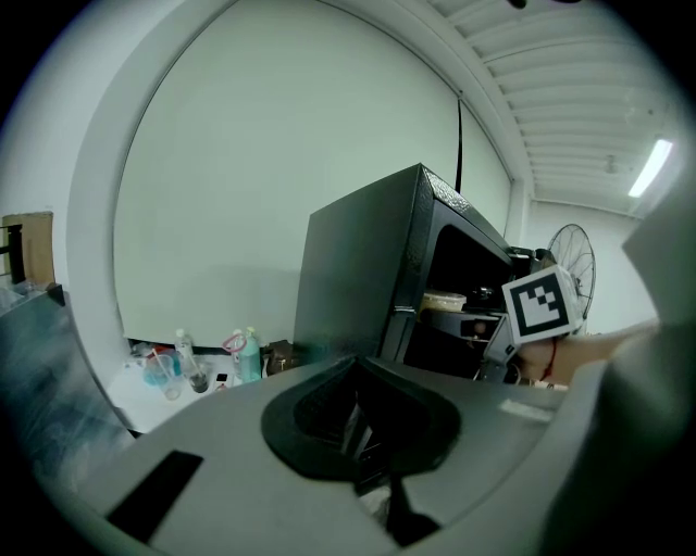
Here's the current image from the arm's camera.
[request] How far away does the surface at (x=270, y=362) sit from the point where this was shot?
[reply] 576 mm.
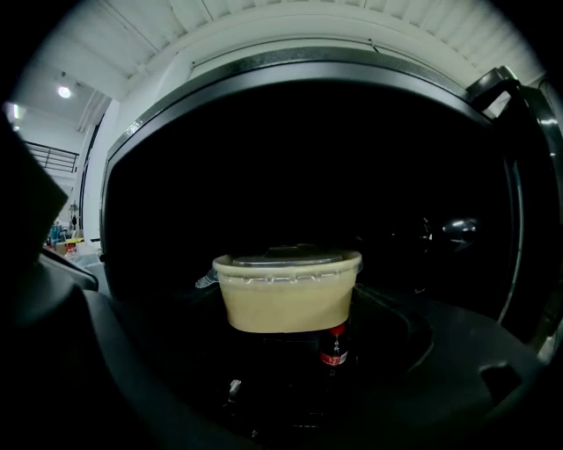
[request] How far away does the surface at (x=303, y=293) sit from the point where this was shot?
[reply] 69 mm.
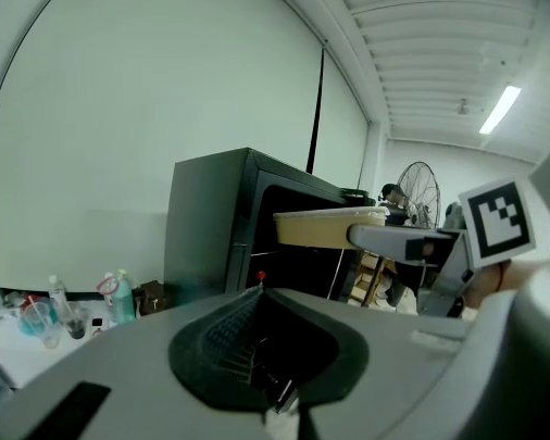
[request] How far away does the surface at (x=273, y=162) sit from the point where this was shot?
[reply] 194 mm.
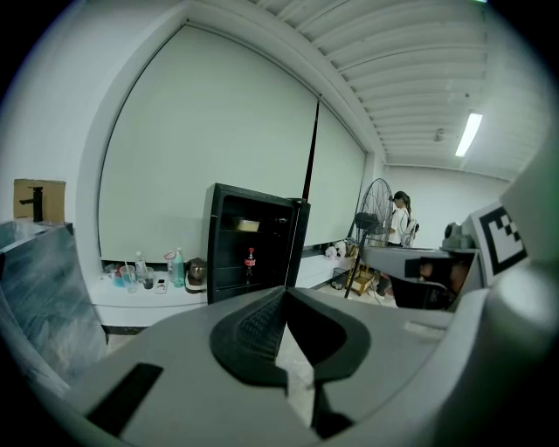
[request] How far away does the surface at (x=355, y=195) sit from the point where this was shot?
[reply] 2379 mm.
